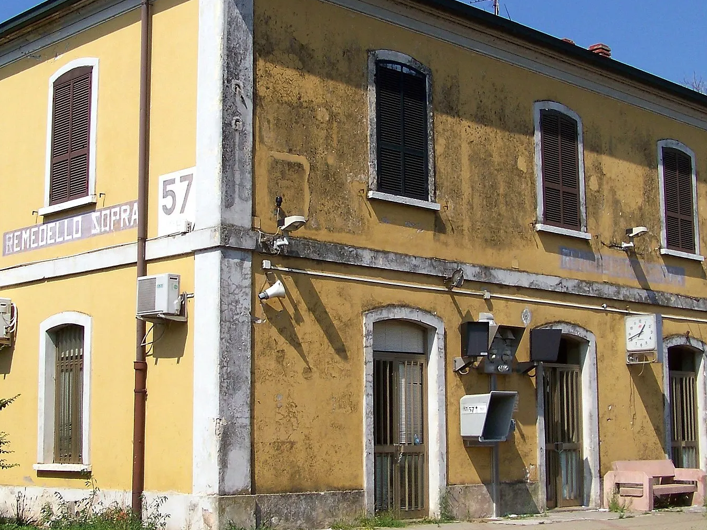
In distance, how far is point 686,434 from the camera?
17.4m

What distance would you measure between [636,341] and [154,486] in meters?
7.80

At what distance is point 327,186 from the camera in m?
12.7

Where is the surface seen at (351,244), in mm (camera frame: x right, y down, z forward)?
(-18, -238, 12834)

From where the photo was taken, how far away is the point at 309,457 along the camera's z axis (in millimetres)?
12017

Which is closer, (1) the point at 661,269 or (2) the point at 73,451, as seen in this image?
(2) the point at 73,451

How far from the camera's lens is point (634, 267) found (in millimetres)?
16779

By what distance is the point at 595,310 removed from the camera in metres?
16.0

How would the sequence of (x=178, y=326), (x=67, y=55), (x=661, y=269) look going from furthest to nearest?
(x=661, y=269), (x=67, y=55), (x=178, y=326)

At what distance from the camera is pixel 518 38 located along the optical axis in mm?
15186

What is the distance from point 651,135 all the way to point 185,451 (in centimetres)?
969

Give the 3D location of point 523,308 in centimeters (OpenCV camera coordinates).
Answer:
(231, 59, 1486)

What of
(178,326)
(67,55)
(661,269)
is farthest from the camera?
(661,269)

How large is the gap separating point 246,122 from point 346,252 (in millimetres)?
1946

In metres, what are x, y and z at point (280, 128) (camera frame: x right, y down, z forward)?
(-0.82, -1.54, 12.29)

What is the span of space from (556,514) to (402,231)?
435cm

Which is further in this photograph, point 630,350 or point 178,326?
point 630,350

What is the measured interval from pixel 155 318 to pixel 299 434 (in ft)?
6.65

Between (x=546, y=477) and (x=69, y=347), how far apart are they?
6488 millimetres

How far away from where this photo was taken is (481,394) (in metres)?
13.9

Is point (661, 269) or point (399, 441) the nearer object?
point (399, 441)

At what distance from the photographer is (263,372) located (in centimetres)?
1169

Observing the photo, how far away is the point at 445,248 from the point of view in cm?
1397
